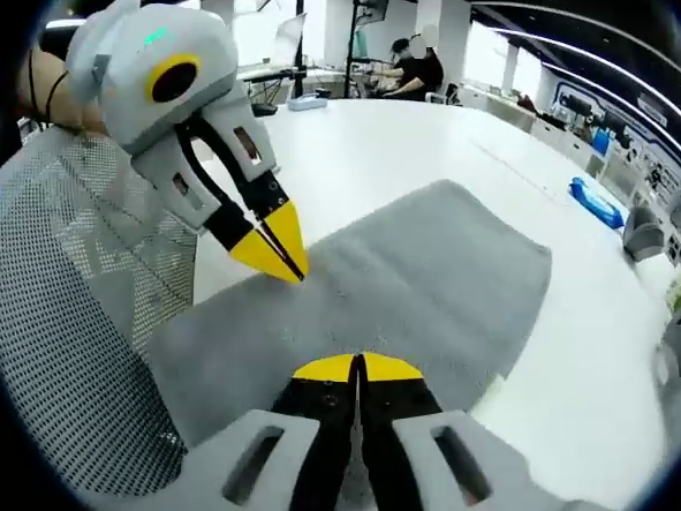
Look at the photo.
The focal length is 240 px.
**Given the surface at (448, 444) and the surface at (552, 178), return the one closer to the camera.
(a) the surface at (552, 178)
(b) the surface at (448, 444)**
(b)

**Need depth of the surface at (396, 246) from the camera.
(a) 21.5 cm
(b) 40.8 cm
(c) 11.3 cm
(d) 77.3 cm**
(a)

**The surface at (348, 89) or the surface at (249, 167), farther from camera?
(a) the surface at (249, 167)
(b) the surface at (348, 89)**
(b)

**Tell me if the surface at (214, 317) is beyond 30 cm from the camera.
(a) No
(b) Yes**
(a)

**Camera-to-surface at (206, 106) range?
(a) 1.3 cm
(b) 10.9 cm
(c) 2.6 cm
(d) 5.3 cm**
(b)

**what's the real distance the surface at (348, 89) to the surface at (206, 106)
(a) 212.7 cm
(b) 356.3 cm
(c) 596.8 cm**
(a)

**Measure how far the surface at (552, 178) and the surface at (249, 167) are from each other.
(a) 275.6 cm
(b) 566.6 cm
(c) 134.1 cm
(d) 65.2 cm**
(d)

